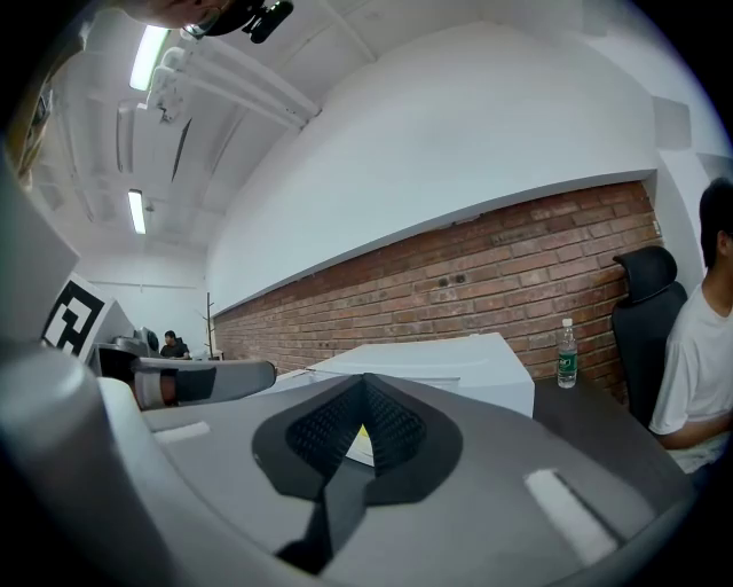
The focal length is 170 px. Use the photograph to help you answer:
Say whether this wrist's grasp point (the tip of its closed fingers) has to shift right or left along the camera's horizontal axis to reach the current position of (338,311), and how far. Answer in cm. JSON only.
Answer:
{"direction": "left", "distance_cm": 16.8}

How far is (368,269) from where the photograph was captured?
2.929 ft

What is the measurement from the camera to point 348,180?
0.815 metres

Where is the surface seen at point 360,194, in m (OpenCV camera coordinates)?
(-0.040, -0.465, 0.774)

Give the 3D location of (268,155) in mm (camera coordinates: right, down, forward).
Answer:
(-1118, -1513, 1486)

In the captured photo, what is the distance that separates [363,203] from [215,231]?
11.855ft

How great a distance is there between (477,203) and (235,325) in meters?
2.834

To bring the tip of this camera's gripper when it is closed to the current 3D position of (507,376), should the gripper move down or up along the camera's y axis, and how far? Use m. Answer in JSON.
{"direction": "down", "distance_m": 0.060}

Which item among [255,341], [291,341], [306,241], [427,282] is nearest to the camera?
[427,282]

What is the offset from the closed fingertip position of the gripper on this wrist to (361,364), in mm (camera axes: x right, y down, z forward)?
(-9, 116, 272)

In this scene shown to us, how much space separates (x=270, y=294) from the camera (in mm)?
1447

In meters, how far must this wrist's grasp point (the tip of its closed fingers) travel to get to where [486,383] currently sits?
0.186

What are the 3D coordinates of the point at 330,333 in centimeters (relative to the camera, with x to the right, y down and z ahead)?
(-23.2, 26.2, 102.7)

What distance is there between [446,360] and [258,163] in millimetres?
2661

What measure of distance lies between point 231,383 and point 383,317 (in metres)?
0.761

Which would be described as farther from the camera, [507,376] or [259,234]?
[259,234]

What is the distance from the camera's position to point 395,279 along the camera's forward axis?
2.651ft

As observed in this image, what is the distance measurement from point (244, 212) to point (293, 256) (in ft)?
4.406

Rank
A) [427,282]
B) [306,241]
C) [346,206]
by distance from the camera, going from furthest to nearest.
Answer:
1. [306,241]
2. [346,206]
3. [427,282]

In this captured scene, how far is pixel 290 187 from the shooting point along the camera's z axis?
1.125m

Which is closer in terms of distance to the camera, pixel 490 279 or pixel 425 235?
pixel 490 279

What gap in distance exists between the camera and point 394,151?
0.677m

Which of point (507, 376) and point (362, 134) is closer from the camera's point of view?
point (507, 376)

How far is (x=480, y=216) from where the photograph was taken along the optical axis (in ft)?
1.977

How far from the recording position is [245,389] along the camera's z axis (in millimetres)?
105

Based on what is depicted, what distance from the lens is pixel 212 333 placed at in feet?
9.568

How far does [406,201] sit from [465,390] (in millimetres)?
674
